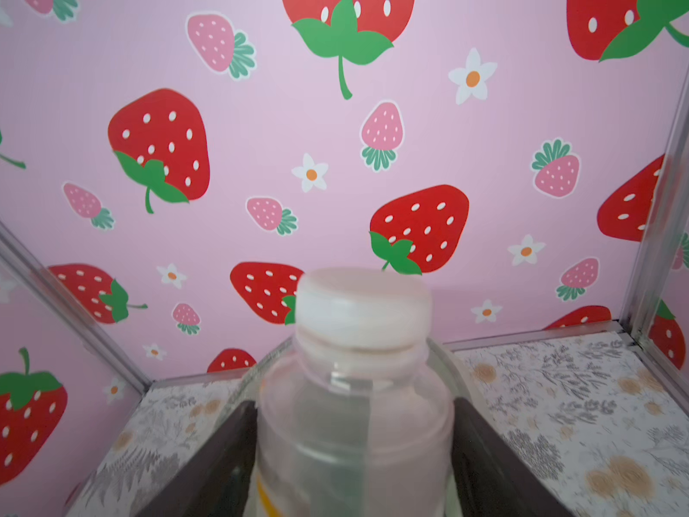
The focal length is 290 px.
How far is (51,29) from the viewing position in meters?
0.43

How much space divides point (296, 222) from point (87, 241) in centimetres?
44.8

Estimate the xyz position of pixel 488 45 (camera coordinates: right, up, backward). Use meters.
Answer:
(0.193, 0.265, -0.376)

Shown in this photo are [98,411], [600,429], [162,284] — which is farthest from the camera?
[98,411]

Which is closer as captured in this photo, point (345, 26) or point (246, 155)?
point (345, 26)

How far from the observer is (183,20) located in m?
0.40

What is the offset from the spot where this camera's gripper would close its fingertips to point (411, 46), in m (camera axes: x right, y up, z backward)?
(0.088, 0.318, -0.291)

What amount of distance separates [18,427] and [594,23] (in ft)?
3.81

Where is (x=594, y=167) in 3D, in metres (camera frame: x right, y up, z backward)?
(0.394, 0.133, -0.442)

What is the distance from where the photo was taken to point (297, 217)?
544 mm

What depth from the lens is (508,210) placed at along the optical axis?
0.49m

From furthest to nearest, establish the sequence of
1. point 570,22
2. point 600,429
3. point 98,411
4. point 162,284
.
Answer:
1. point 98,411
2. point 162,284
3. point 600,429
4. point 570,22

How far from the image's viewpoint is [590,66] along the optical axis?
1.234ft

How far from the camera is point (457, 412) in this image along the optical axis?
8.9 centimetres

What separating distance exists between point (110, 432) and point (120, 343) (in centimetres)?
20.5

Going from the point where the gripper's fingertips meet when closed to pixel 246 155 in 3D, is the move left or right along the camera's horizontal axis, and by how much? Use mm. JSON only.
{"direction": "left", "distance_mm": 168}

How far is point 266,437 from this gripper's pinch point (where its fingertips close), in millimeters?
28

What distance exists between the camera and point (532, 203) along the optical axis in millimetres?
481

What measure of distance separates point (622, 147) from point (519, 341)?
37.2 cm

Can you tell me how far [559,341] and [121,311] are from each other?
0.98 metres

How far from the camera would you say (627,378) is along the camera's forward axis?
19.13 inches

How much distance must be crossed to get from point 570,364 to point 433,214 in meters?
0.37

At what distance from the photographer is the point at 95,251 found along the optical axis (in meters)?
0.63

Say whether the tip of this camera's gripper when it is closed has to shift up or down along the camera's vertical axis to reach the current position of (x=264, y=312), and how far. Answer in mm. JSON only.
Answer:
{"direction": "down", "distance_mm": 66}

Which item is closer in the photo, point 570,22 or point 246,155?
point 570,22

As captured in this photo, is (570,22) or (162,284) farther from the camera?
(162,284)

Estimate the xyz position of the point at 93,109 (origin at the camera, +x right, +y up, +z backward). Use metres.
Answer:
(-0.407, 0.225, -0.479)
